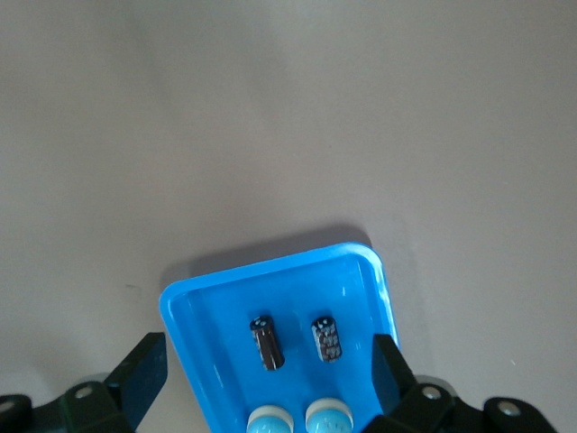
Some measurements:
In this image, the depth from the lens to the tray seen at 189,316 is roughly 17.2 in.
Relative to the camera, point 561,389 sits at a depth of 17.9 in.
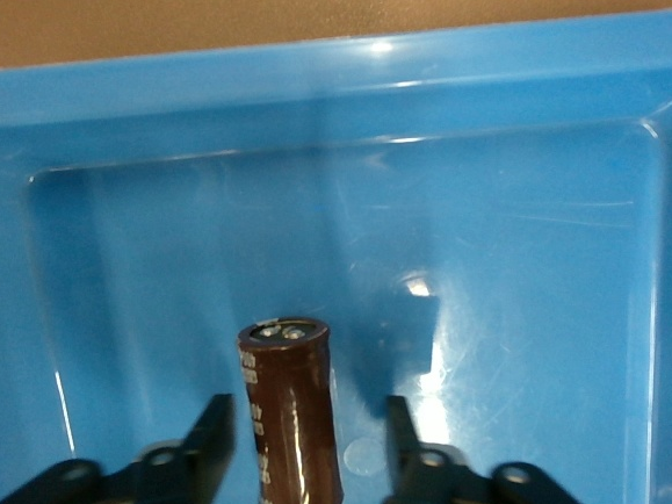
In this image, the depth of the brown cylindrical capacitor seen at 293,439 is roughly 5.3 in.
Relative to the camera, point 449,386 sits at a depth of 6.4 in.
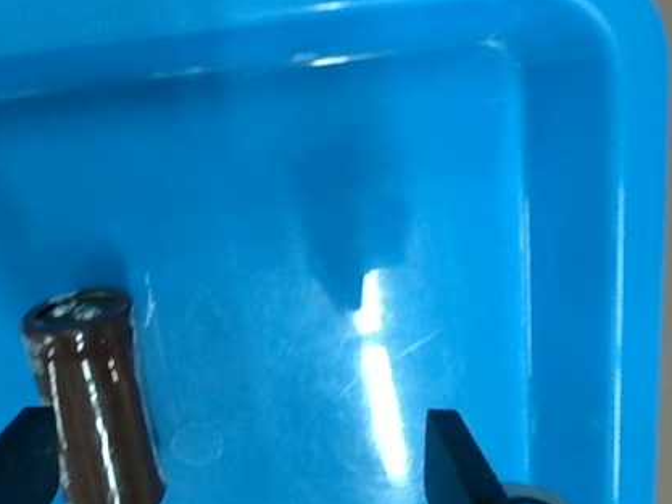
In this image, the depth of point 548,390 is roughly 8.0 in.
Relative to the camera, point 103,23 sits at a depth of 5.1 in.
